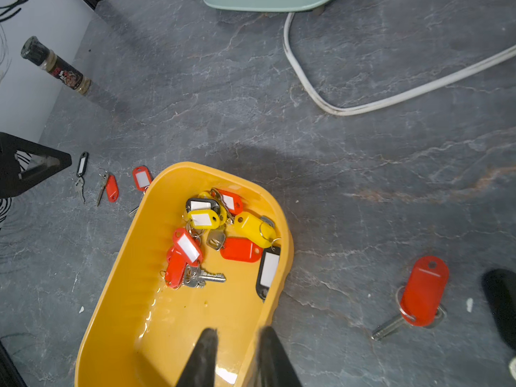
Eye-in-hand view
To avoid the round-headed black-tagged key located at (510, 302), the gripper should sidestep left.
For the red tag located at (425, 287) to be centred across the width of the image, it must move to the left.
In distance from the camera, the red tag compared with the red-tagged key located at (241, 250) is closer.
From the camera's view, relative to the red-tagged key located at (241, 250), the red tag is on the right.
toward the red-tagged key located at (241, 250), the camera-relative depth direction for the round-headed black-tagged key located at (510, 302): farther
